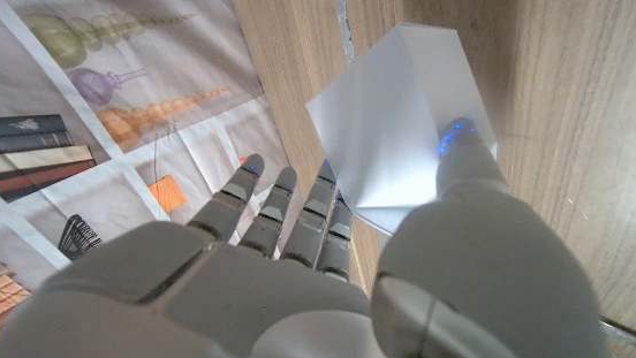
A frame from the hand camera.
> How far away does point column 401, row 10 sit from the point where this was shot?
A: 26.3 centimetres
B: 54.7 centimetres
A
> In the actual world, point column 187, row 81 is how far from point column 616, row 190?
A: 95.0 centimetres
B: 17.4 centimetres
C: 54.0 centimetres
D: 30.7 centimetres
C
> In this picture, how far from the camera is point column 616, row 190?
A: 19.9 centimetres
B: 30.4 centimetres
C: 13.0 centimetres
A
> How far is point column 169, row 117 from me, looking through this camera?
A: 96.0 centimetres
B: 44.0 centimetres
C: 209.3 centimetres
B
